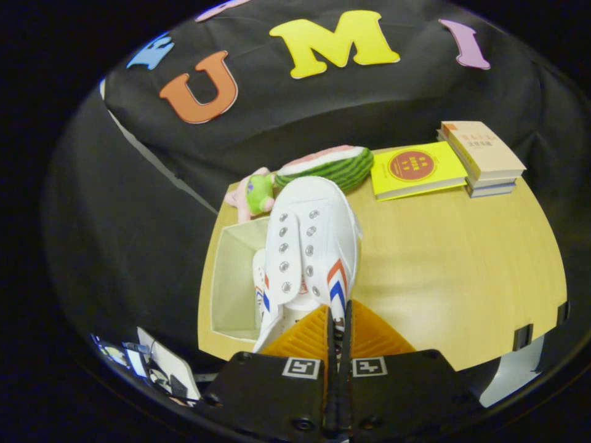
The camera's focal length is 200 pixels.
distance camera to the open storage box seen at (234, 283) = 44.0 centimeters
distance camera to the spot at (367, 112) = 56.1 centimeters
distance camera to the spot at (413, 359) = 5.1 centimeters
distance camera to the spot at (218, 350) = 42.6 centimeters
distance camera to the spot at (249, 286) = 48.4 centimeters
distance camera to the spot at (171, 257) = 81.1 centimeters
